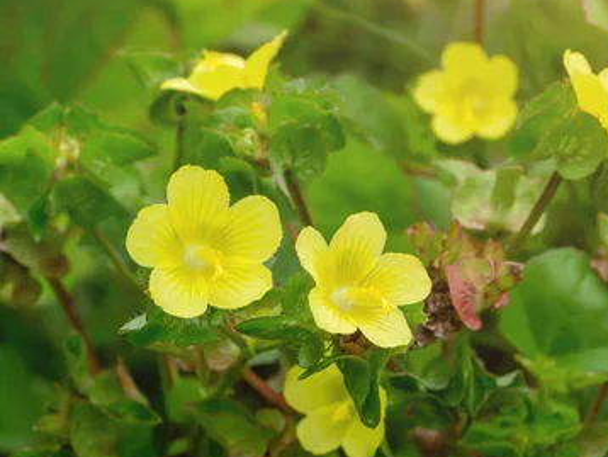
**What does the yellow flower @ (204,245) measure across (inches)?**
0.8

